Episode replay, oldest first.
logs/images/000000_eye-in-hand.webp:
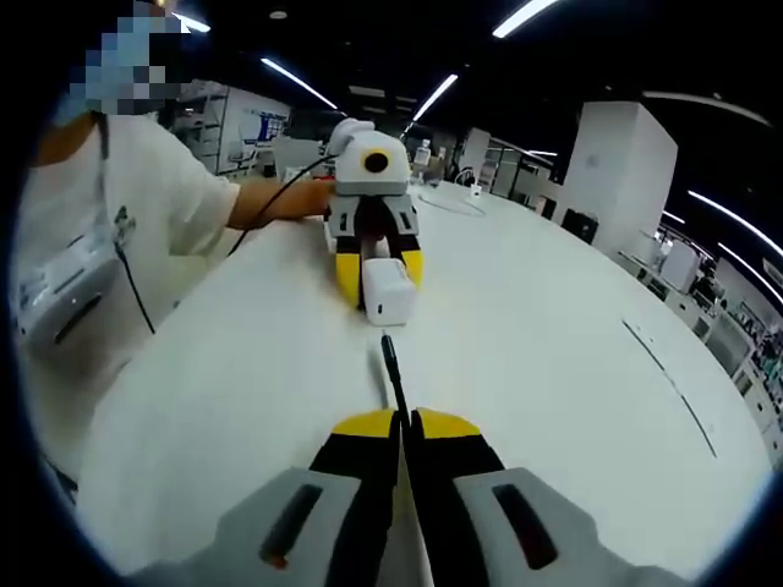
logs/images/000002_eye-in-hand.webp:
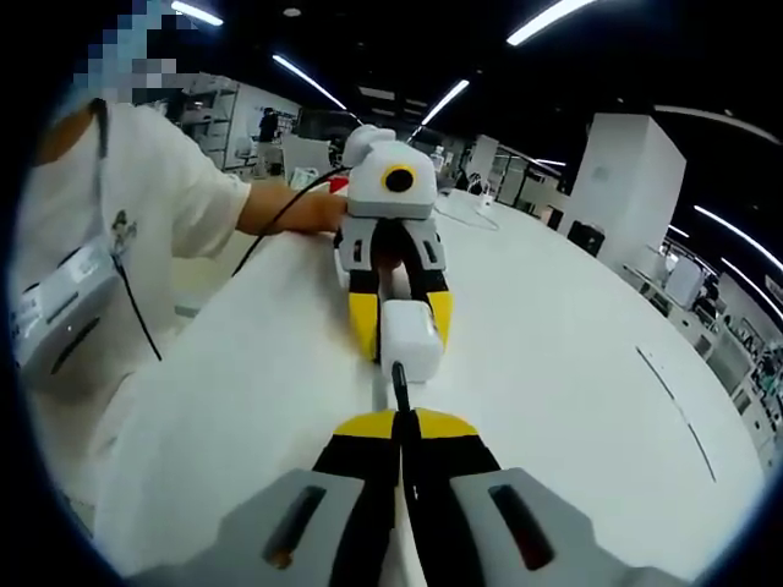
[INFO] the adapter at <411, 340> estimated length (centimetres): 5.7
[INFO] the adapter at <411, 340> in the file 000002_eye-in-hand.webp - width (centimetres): 3.8
